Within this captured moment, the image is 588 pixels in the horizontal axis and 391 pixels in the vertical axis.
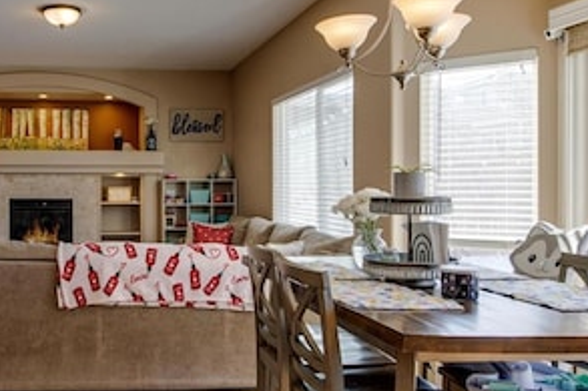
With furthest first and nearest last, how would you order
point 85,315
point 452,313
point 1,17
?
point 1,17, point 85,315, point 452,313

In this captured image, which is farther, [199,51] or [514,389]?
[199,51]

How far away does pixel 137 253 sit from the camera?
3.52m

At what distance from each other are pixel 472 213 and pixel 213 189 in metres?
4.40

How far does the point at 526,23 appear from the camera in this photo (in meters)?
3.85

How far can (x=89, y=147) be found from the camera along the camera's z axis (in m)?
7.98

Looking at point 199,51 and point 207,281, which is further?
point 199,51

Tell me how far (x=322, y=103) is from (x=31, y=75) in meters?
3.80

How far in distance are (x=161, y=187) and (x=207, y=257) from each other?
13.9ft

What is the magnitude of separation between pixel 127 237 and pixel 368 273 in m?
5.89

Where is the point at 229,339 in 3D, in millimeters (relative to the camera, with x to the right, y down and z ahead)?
(-378, 827, 3705)

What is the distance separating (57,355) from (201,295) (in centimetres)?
88

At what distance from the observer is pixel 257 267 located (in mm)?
2402

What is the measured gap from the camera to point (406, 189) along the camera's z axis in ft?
7.42

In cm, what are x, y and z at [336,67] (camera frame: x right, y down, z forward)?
(29, -95, 490)

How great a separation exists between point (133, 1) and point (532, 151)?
9.82 feet

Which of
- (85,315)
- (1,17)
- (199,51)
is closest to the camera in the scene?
(85,315)

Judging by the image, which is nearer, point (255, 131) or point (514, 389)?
point (514, 389)

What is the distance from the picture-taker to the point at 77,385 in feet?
11.4

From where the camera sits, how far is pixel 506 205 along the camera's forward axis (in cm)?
399

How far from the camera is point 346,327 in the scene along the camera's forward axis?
77.9 inches

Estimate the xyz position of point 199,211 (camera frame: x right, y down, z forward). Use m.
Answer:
(-1.18, 0.20, 7.93)

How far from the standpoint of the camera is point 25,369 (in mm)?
3378
